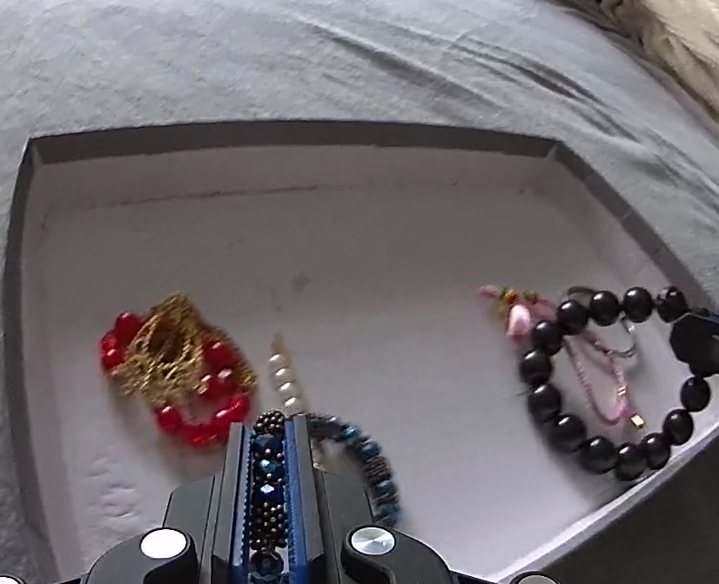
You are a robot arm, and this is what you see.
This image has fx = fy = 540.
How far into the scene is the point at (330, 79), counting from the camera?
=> The camera is 0.358 m from the point at (330, 79).
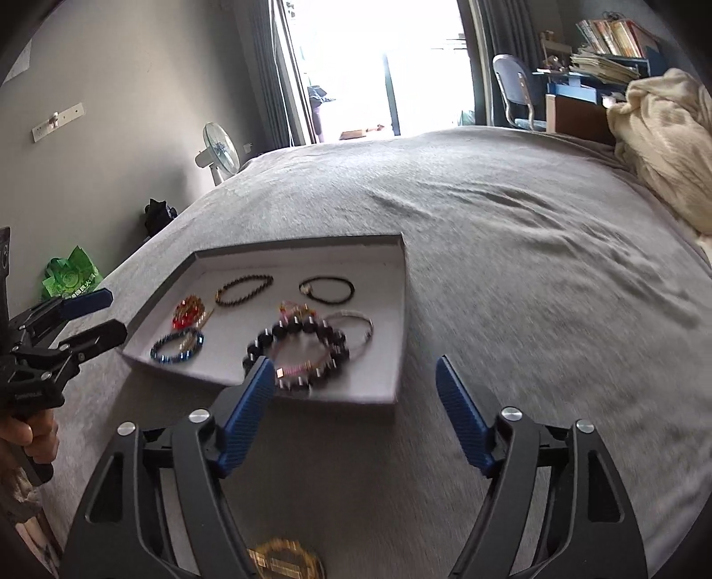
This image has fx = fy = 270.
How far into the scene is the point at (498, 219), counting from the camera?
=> The camera is 0.339 m from the point at (498, 219).
